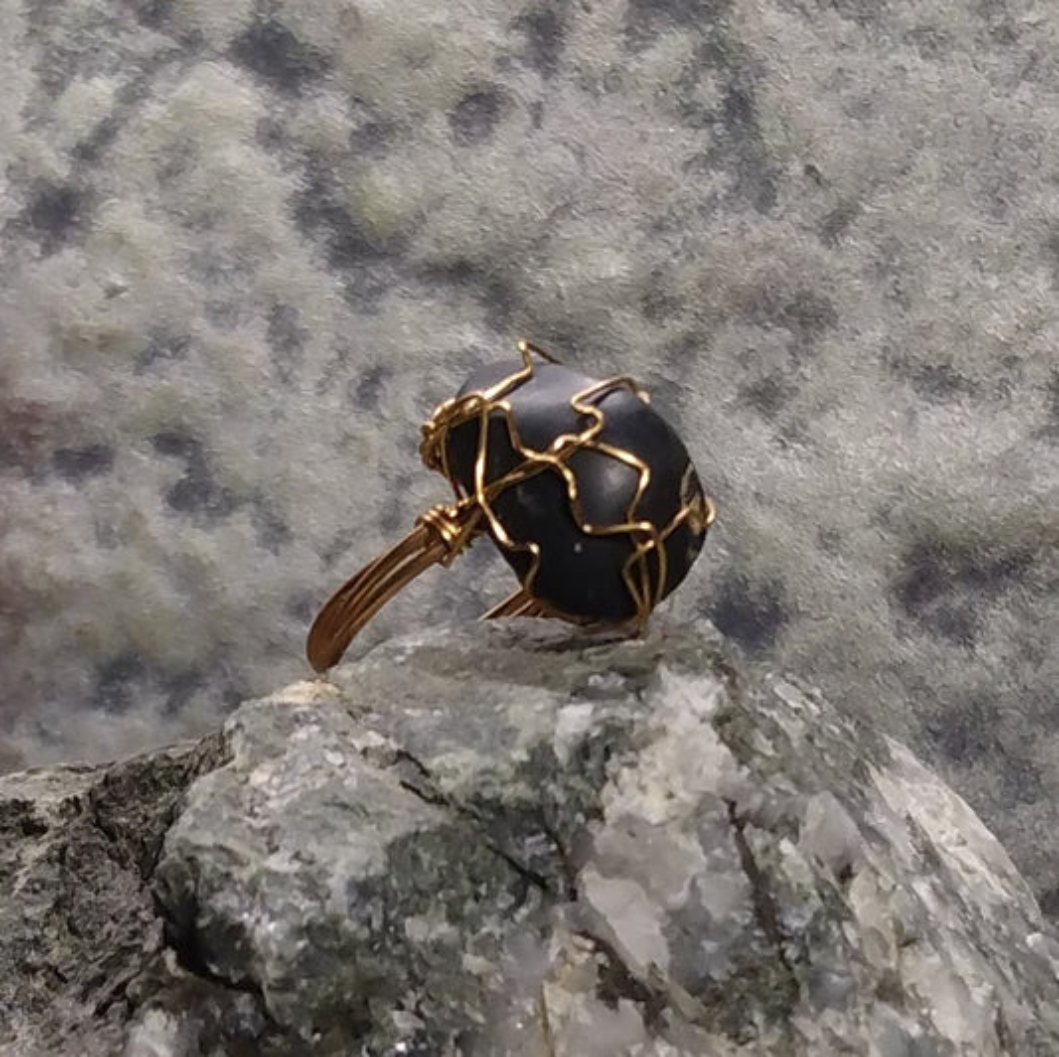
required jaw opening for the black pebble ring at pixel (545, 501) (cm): 2.0
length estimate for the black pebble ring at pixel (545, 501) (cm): 3.0
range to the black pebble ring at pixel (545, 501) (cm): 18.3
